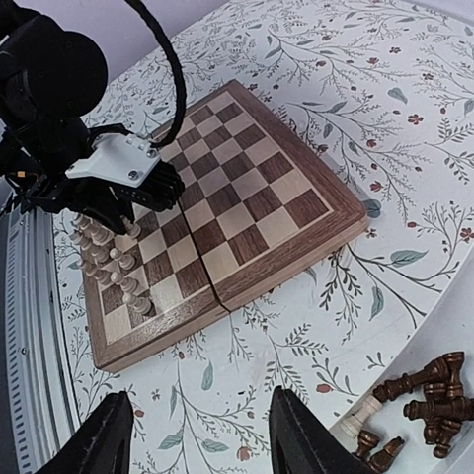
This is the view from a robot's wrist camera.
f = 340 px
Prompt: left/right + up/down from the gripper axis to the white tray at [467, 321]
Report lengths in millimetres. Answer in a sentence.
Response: Move the gripper 199 mm right and 48 mm down.

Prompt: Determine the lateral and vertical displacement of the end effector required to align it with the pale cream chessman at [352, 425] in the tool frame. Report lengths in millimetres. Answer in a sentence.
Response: Move 105 mm right and 108 mm down.

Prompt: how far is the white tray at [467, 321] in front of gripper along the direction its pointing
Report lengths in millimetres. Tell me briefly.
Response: 77 mm in the pointing direction.

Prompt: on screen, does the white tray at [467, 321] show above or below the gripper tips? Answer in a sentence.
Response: In the image, the white tray at [467, 321] is above the gripper tips.

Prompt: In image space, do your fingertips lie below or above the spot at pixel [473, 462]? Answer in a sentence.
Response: In the picture, the fingertips are above the spot at pixel [473, 462].

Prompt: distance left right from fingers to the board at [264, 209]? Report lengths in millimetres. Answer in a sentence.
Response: I'd say 63 mm right.

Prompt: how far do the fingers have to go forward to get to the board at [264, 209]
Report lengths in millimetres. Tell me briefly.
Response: 217 mm in the pointing direction.

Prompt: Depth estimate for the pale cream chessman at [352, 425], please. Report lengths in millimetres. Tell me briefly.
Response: Roughly 185 mm.

